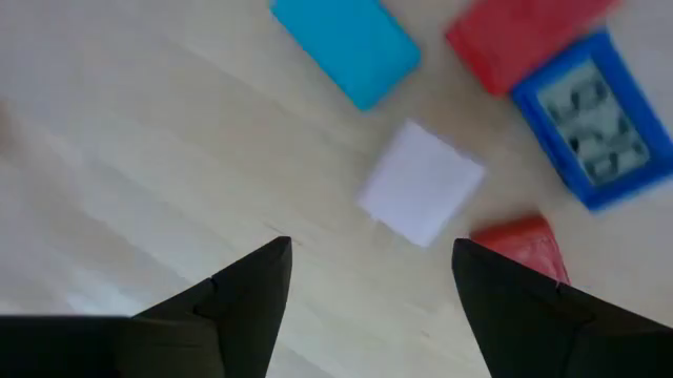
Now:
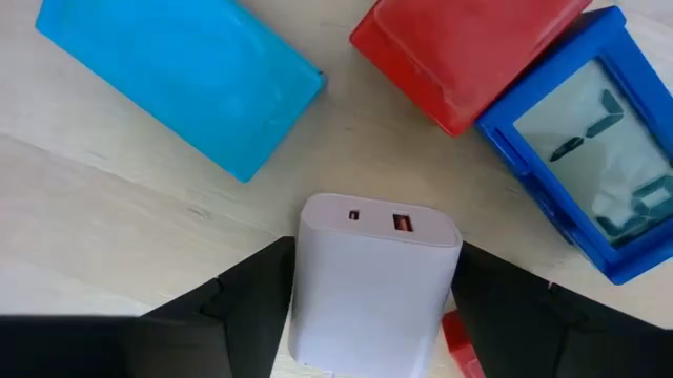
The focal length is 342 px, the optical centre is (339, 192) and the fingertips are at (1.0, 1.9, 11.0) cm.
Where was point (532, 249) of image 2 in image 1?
[540, 194]
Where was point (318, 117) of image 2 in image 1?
[413, 81]
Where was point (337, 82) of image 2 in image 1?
[427, 57]
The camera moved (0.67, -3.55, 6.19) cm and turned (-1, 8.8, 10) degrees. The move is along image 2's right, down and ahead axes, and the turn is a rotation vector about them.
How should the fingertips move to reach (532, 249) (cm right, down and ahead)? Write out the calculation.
Same point in image 1: (540, 194)
Lens distortion: small
With the camera's turn undone = (540, 194) rotated by (1, -8.8, -10) degrees = (472, 160)
Parallax in y = 160 − 249 = -89 px
Pixels from centre = 160 − 192 = -32 px
Depth = (focal length × move down − pixels from centre × move ahead) ÷ parallax = (342 × (-3.55) − (-32) × 6.19) ÷ (-89) = (-1214.1 − (-198.08)) ÷ (-89) = -1016.02 ÷ (-89) = 11.4 cm
Right of the camera = (x − centre x) × depth ÷ focal length = (532 − 339) × 11.4 ÷ 342 = 6.4 cm
Down from the camera = (y − centre y) × depth ÷ focal length = (249 − 192) × 11.4 ÷ 342 = 1.9 cm
Offset = (right, down, depth) − fingertips = (6.4, 1.9, 11.4) − (1.0, 1.9, 11.0) = (5.4, 0.0, 0.4) cm
Is that point where the fingertips would close? no
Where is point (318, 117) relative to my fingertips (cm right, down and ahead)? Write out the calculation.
Same point in image 1: (413, 81)
Lens distortion: small
With the camera's turn undone = (413, 81) rotated by (1, -8.8, -10) degrees = (339, 70)
Parallax in y = 70 − 117 = -47 px
Pixels from centre = 70 − 192 = -122 px
Depth = (focal length × move down − pixels from centre × move ahead) ÷ parallax = (342 × (-3.55) − (-122) × 6.19) ÷ (-47) = (-1214.1 − (-755.18)) ÷ (-47) = -458.92 ÷ (-47) = 9.8 cm
Right of the camera = (x − centre x) × depth ÷ focal length = (318 − 339) × 9.8 ÷ 342 = -0.6 cm
Down from the camera = (y − centre y) × depth ÷ focal length = (117 − 192) × 9.8 ÷ 342 = -2.1 cm
Offset = (right, down, depth) − fingertips = (-0.6, -2.1, 9.8) − (1.0, 1.9, 11.0) = (-1.6, -4.0, -1.2) cm
Is that point where the fingertips would close? no
